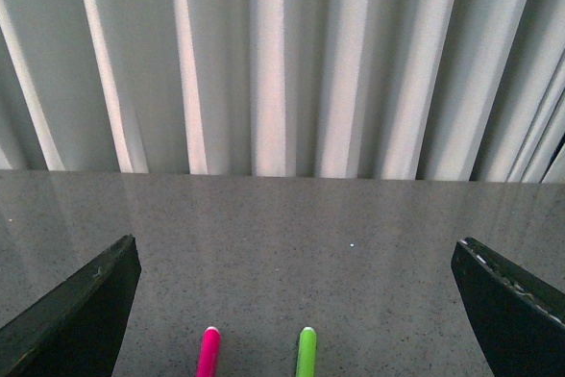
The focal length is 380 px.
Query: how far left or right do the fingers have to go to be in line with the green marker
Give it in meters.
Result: Right 0.036 m.
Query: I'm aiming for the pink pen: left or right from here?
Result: Left.
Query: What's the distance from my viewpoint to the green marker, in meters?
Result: 0.346 m.
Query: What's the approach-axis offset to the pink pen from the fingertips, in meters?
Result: 0.145 m.
